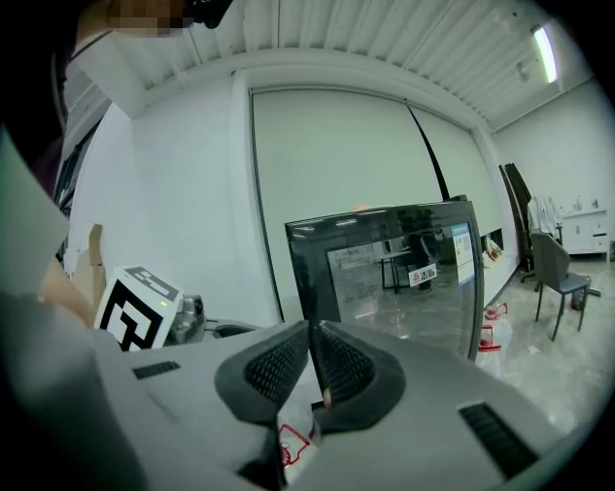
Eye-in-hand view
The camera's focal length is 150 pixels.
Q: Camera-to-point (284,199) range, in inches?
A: 35.5 inches
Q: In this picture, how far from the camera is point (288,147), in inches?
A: 36.6 inches
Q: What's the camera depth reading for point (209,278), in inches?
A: 26.6 inches
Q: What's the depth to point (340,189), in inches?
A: 37.9 inches
